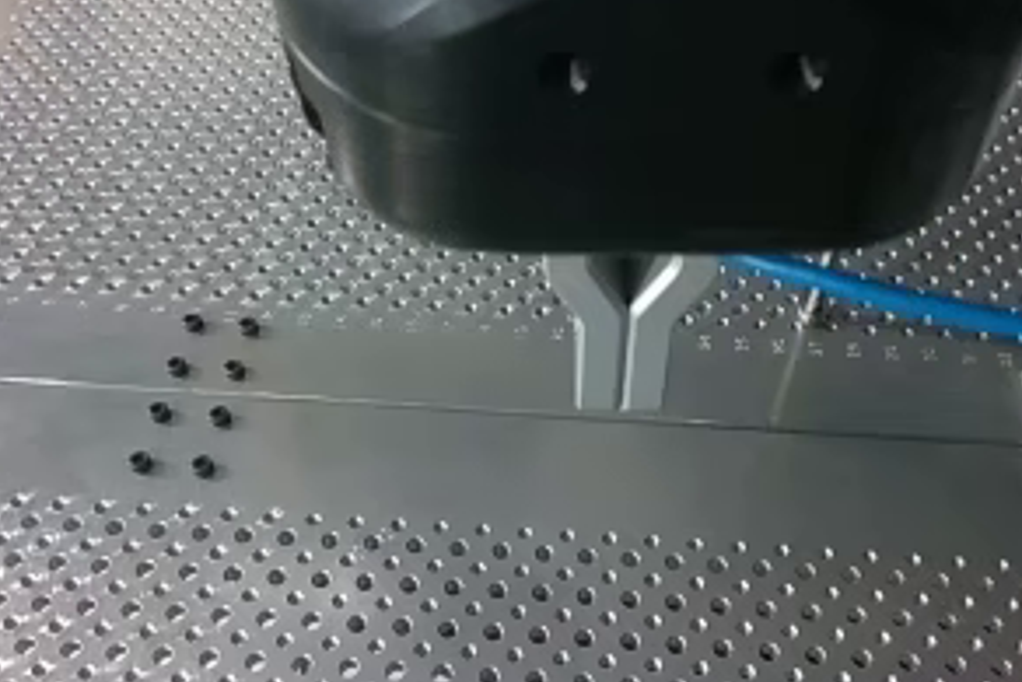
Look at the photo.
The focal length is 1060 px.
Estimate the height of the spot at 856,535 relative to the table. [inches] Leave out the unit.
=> 0.0
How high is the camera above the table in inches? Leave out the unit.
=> 17.3
